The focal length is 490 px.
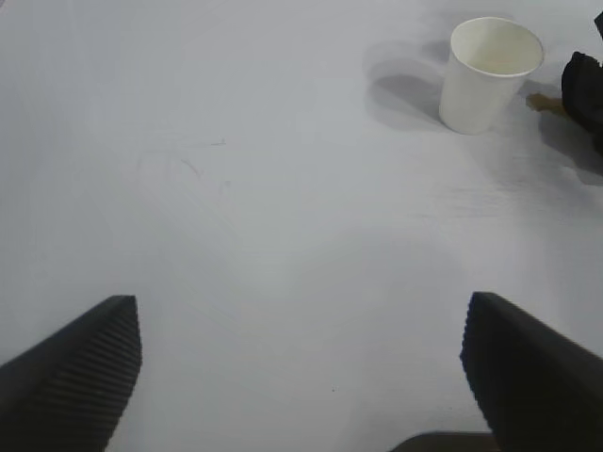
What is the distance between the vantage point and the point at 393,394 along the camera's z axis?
0.324 metres

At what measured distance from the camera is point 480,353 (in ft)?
0.380

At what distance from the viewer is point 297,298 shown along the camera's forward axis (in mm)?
358

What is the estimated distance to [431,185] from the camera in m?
0.416

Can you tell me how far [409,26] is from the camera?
527 millimetres

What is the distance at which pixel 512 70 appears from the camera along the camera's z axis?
424 mm

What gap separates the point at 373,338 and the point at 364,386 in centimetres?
3.3

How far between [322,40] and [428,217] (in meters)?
0.234

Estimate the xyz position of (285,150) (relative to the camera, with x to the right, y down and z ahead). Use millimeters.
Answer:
(-20, -57, 433)

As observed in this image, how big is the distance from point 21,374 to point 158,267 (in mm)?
296

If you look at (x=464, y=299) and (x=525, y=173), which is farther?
(x=525, y=173)

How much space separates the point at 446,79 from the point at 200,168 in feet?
0.744

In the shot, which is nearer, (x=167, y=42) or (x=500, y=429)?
(x=500, y=429)

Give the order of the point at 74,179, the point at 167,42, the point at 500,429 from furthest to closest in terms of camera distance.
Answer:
the point at 167,42
the point at 74,179
the point at 500,429

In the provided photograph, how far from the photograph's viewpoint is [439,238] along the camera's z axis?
0.387 m

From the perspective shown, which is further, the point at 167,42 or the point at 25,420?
the point at 167,42

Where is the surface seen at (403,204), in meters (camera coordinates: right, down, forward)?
(0.080, -0.007, 0.404)

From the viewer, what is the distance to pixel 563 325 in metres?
0.351

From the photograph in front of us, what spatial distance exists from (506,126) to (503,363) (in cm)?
39.4

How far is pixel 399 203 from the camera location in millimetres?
404

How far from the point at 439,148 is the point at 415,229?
9.2 centimetres

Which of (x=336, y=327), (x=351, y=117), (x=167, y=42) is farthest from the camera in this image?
(x=167, y=42)

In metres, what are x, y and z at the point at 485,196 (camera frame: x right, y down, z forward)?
(0.150, -0.015, 0.411)
